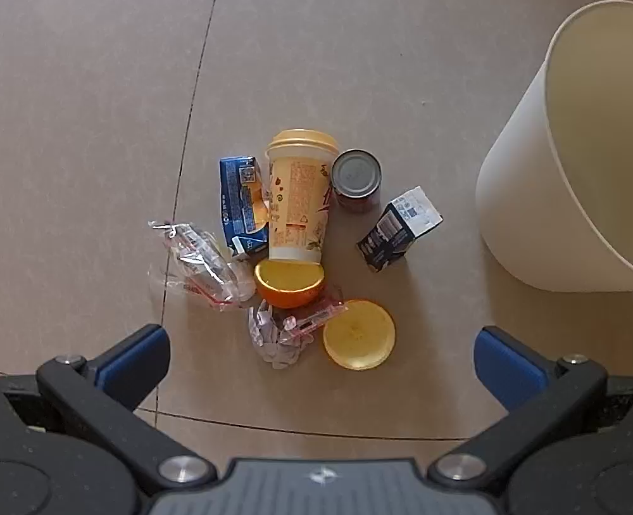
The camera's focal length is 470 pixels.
Along the viewing direction, how far away is the floor at <390, 46>? Measure in millimetres. Just the number. Answer: 520
depth from camera for pixel <522, 389>
Measure in millimetres. Just the number. Answer: 106
What distance is there between the floor at <390, 46> and pixel <2, 415>? Measure in millimetres. Just the number. Answer: 551
I'd like to know the distance between pixel <424, 133> and pixel <522, 389>. Measure in millimetres. Just the number. Answer: 443
In three-dimensional space, how far apart are pixel <344, 283> and pixel <58, 58>? Measure in millimetres. Just the number. Answer: 504
Range to pixel <31, 61>? Measure in millimetres. Just the number. Answer: 561
Which is closer to where the photo was taken from, pixel <2, 415> or pixel <58, 58>? Answer: pixel <2, 415>
From the camera, how far is pixel <344, 283>? Measure in millimetres. Just the number. Answer: 504
